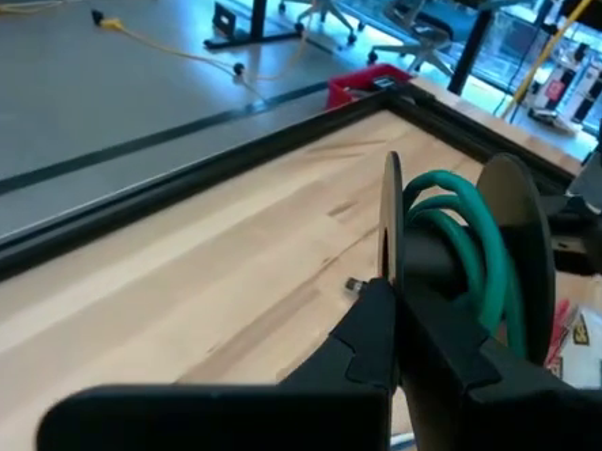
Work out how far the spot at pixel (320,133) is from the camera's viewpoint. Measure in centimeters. about 56.0cm
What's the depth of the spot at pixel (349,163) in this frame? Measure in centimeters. about 53.2cm
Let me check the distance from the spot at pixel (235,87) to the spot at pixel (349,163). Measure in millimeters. about 2129mm
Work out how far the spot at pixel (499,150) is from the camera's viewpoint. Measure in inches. about 24.1in
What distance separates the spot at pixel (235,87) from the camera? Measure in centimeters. about 250.0cm
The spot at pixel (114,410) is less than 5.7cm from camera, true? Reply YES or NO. YES
